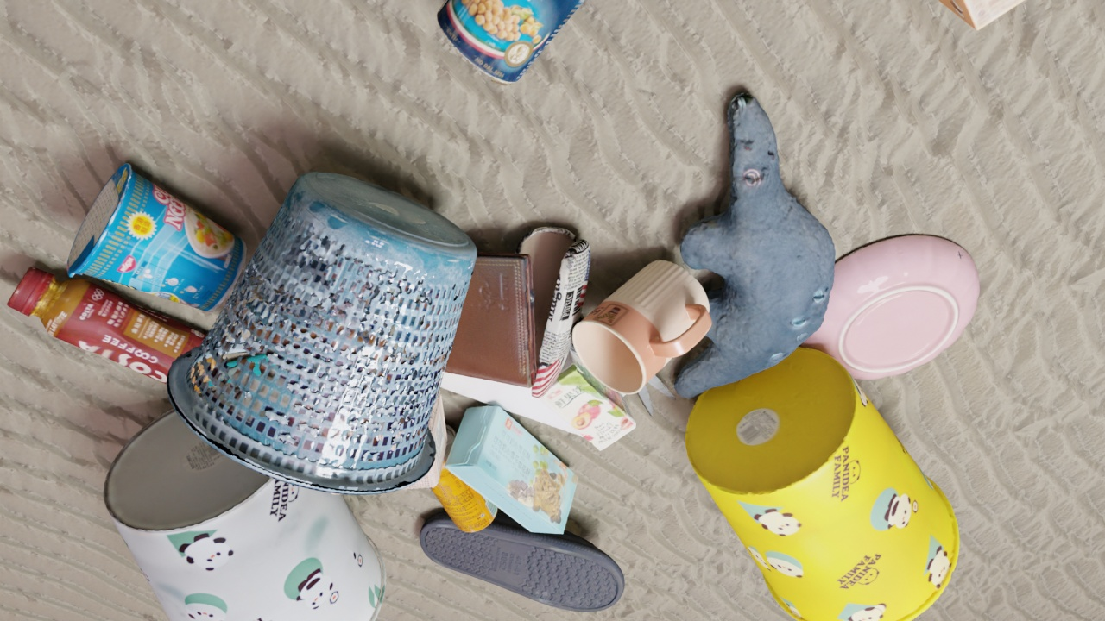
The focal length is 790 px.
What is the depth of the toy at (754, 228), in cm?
74.3
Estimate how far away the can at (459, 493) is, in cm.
92.0
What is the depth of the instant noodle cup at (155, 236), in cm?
65.5
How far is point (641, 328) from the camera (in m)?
0.679
